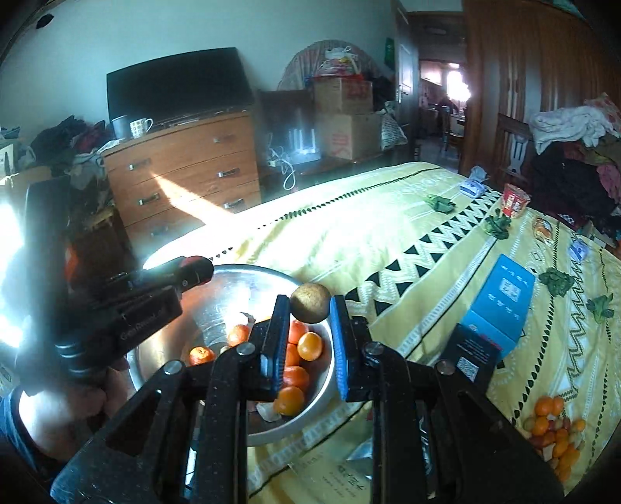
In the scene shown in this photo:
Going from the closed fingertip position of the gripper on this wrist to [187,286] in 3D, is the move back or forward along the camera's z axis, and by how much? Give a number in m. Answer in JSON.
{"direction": "forward", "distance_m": 0.032}

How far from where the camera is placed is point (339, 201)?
28.93 inches

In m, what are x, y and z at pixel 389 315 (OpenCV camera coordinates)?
(0.148, 0.121, 0.391)

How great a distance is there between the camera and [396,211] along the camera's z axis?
0.686 m

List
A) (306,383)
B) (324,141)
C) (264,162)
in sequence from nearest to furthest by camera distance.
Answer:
(306,383), (264,162), (324,141)

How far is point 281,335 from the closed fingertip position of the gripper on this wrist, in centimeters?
4.3

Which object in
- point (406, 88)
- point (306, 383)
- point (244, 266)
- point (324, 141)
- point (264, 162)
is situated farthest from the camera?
point (406, 88)

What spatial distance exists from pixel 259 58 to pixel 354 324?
1.794 metres

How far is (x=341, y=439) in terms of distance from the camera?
0.215 meters

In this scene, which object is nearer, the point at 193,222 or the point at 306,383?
the point at 306,383

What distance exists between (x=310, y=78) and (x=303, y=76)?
6.9cm

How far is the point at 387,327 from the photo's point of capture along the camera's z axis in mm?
369

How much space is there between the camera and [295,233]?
0.597 metres

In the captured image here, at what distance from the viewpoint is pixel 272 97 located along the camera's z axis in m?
1.400

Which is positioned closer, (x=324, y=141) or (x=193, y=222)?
(x=193, y=222)

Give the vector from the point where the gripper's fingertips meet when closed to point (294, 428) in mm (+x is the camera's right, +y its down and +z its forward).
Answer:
(-13, 146, 59)

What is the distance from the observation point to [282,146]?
1517 mm

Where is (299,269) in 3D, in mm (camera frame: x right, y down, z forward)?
(-14, 47, 490)

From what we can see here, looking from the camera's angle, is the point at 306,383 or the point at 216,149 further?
the point at 216,149

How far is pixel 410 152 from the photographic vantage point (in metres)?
2.413

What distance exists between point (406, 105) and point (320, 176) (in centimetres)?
139.9

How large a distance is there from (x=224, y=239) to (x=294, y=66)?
1.574 metres

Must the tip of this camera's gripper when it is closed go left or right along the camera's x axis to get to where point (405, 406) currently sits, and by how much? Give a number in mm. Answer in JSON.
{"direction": "right", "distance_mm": 26}

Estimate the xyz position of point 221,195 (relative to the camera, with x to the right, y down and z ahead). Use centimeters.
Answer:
(-44.1, -26.9, 117.3)

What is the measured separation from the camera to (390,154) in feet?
6.349

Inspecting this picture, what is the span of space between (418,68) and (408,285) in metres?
2.936

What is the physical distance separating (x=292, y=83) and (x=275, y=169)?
771 mm
